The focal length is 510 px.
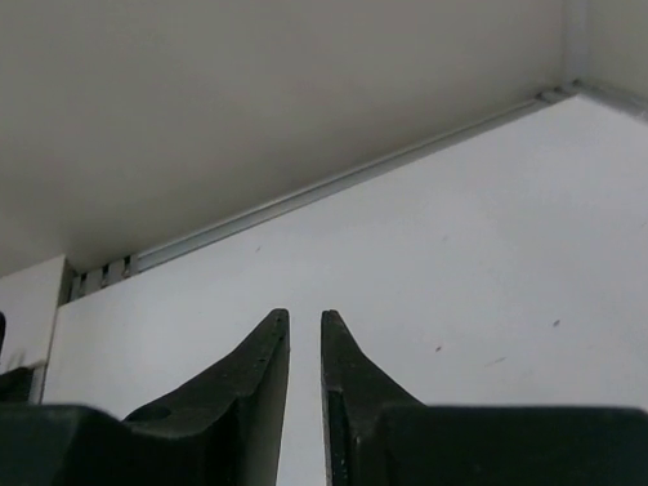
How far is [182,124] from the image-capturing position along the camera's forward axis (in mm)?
613

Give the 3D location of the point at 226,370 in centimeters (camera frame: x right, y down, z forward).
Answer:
(-1.9, 2.4, 9.5)

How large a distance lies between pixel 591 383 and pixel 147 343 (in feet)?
1.265

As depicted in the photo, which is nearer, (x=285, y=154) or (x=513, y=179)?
(x=513, y=179)

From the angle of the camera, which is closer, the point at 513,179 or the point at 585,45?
the point at 513,179

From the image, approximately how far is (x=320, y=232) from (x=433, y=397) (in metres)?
0.246

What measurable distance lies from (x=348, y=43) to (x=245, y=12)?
5.06 inches

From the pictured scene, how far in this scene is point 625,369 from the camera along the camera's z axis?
1.128 ft

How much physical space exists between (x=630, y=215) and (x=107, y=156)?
1.856ft

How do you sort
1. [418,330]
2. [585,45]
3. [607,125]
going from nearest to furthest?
[418,330], [607,125], [585,45]

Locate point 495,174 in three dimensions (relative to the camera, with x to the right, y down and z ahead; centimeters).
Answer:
(19.0, -7.6, 56.3)

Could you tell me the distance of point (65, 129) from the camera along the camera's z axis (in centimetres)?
57.8

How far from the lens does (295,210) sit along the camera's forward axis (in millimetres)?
605

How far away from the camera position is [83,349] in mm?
504

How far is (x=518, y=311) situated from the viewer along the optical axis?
0.407 metres

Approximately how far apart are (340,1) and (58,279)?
0.471m

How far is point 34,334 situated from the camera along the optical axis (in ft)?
1.752

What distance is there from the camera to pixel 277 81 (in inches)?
24.39

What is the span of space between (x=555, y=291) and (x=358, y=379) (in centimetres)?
37.1

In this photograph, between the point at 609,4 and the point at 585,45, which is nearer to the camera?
the point at 609,4

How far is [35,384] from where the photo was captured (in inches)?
18.80

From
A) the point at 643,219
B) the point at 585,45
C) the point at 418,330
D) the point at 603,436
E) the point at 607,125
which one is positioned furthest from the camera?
the point at 585,45

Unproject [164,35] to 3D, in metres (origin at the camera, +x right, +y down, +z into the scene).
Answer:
(-0.176, -0.228, 0.559)
